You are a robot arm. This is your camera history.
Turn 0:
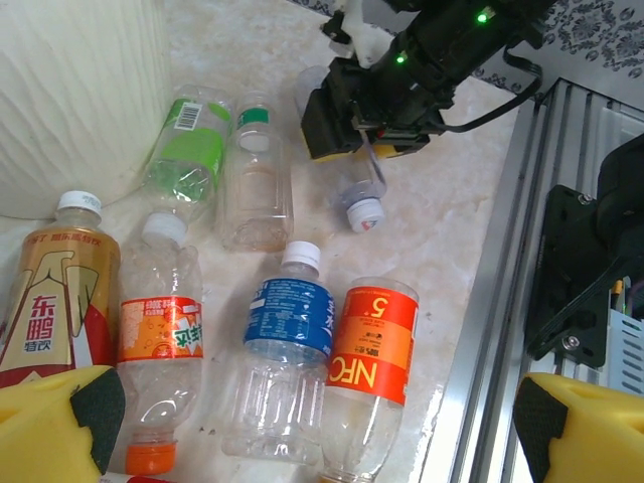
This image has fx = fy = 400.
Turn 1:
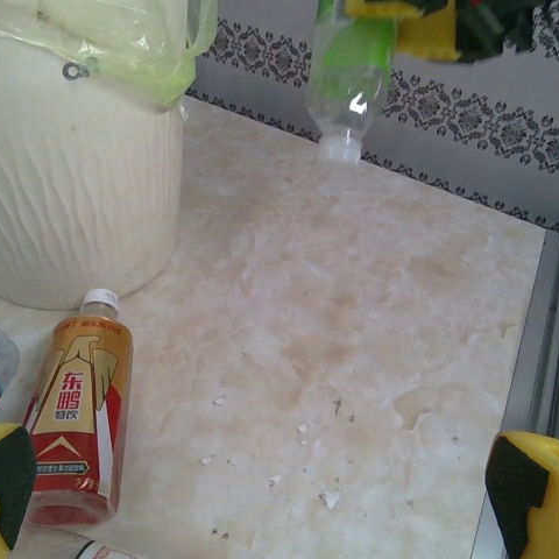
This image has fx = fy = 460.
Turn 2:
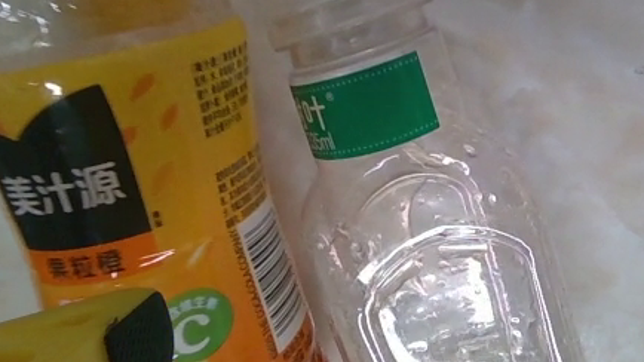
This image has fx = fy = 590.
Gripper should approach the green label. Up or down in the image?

up

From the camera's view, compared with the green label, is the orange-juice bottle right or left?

left

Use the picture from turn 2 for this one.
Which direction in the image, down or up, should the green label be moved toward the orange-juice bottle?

up

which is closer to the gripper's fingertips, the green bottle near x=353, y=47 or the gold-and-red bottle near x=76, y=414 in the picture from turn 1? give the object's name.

the gold-and-red bottle

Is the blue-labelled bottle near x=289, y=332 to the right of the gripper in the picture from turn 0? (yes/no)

no

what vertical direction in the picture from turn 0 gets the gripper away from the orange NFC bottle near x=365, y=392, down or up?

up

